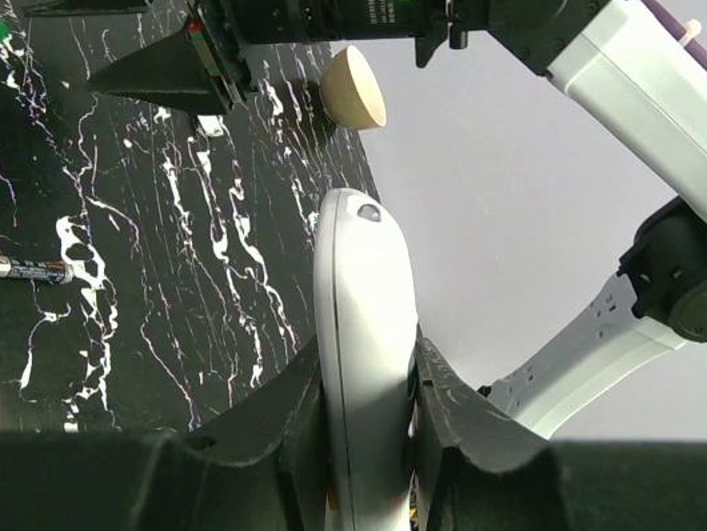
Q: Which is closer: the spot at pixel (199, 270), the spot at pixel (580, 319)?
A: The spot at pixel (199, 270).
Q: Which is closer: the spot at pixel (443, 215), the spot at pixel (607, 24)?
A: The spot at pixel (607, 24).
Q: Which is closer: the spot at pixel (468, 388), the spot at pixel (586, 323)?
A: The spot at pixel (468, 388).
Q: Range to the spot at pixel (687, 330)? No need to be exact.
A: 362 mm.
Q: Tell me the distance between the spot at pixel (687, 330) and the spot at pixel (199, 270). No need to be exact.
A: 358 mm.
